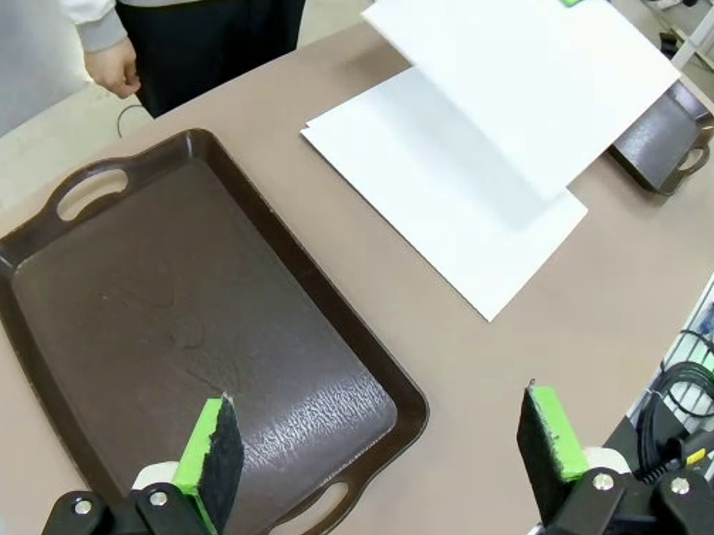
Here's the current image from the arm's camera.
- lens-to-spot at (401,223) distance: 0.547 m
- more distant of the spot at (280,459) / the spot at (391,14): The spot at (391,14)
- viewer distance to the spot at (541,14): 0.470 m
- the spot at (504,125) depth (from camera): 0.516 m
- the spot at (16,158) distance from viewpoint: 1.430 m
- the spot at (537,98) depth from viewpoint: 0.494 m
